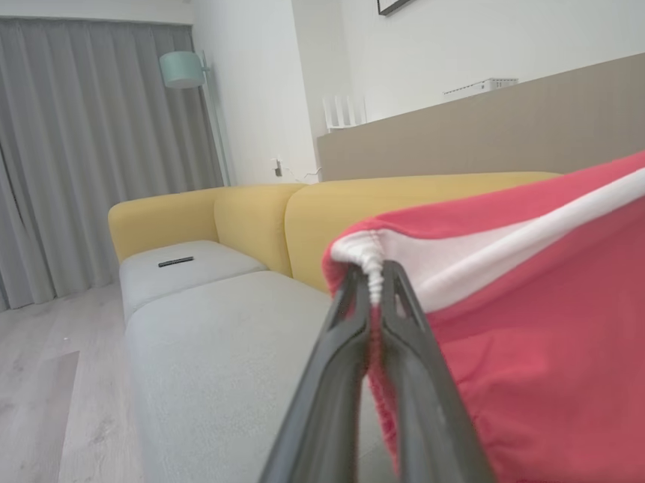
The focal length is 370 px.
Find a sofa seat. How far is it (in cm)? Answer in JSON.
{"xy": [150, 281], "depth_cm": 150.0}
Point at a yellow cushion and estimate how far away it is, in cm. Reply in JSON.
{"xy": [330, 204], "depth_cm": 121.0}
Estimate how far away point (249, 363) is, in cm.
73.8
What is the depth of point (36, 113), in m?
2.578
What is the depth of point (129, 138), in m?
2.945
